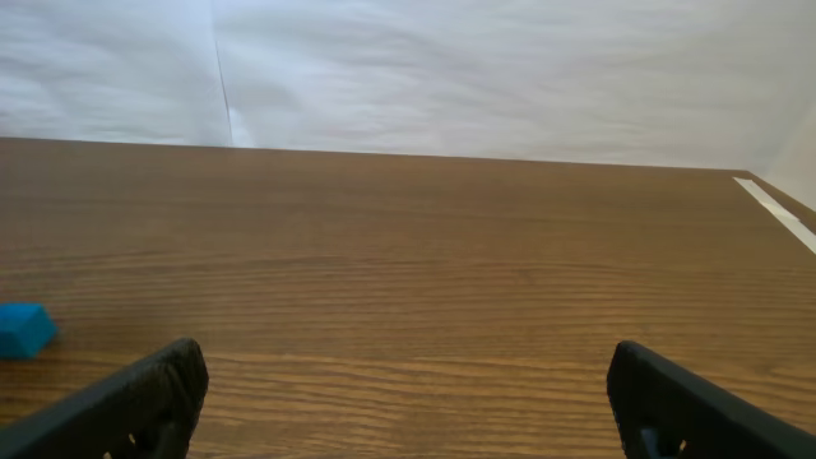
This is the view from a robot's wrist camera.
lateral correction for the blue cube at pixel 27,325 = Left.
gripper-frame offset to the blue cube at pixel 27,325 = Left: 26.7 cm, down: 12.0 cm, forward: 14.6 cm.
